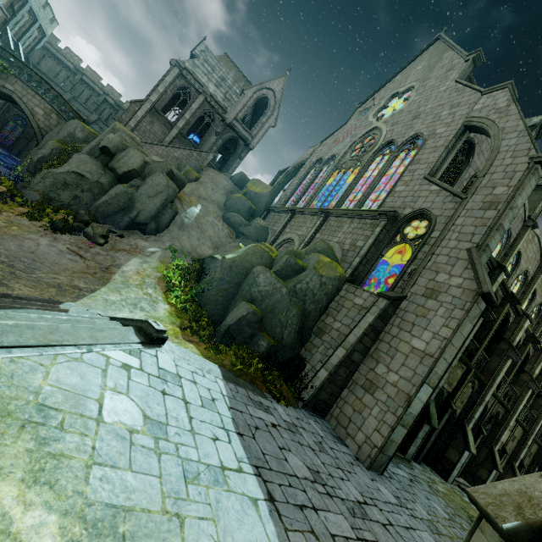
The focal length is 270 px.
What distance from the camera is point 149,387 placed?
5324 mm

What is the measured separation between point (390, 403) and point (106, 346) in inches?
380

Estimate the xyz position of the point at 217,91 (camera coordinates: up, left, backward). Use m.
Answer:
(20.67, 6.18, -31.12)

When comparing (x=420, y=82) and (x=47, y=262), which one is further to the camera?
(x=420, y=82)

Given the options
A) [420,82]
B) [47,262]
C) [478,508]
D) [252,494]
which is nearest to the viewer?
[478,508]

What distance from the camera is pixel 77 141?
71.6 feet

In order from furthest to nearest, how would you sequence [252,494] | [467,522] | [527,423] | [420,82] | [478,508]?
[527,423]
[420,82]
[467,522]
[252,494]
[478,508]

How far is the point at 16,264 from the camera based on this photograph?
30.5ft

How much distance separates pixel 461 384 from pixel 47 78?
55.8 m

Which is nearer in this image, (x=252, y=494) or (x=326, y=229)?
(x=252, y=494)

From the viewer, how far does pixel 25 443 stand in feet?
9.58

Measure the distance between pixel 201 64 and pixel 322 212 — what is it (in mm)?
24209

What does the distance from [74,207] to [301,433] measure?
56.5ft

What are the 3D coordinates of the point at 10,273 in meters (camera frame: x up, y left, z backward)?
(-0.09, 7.94, -8.26)

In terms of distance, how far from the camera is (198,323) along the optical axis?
12.5 metres

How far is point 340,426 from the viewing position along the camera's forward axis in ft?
35.8

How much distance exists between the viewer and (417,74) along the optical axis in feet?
77.2

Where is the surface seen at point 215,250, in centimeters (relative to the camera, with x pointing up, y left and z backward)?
(152, 406, -1986)

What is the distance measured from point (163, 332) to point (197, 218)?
1419 centimetres

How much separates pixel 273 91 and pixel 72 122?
855 inches

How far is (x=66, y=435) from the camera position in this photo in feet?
10.9

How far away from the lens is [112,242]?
14195mm
